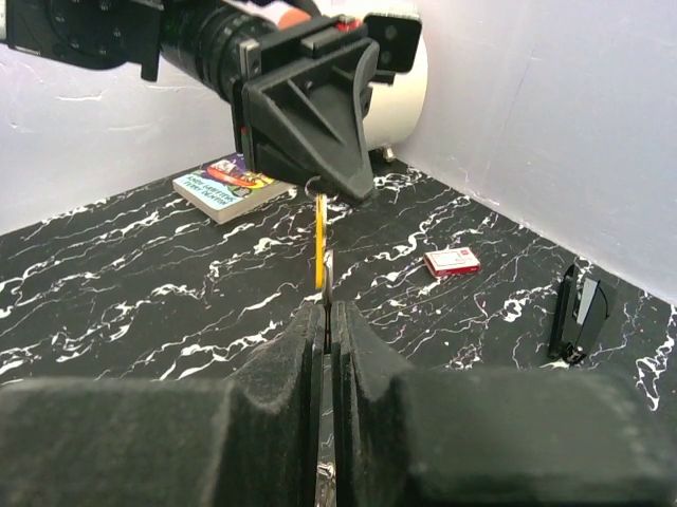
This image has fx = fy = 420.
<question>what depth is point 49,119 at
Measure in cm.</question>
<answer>60.3 cm</answer>
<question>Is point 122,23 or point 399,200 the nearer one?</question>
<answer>point 122,23</answer>
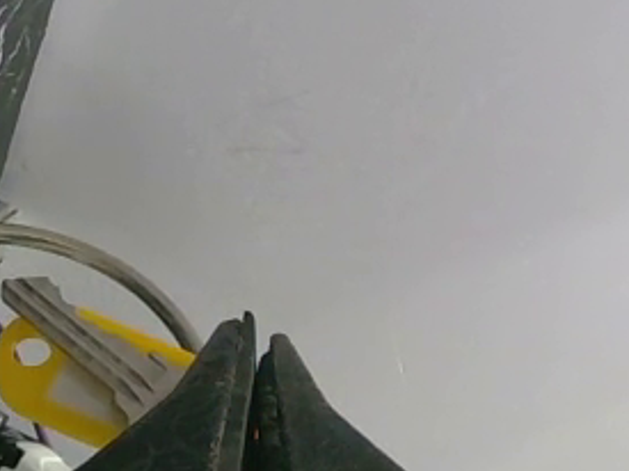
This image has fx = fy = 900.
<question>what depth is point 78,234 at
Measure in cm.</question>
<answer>82.8 cm</answer>
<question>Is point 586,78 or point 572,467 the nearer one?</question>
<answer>point 586,78</answer>
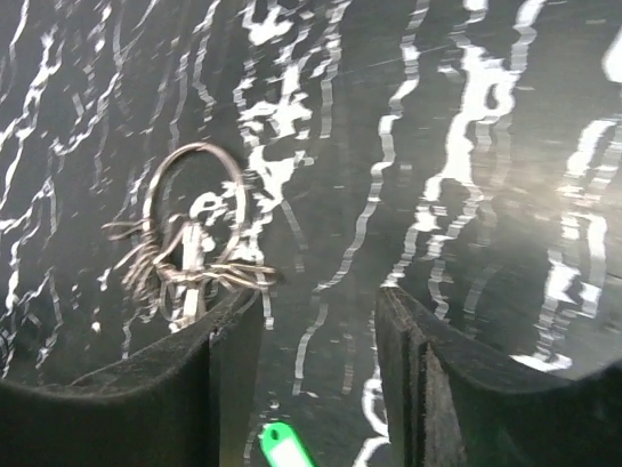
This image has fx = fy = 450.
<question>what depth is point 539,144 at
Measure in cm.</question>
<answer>19.6 cm</answer>
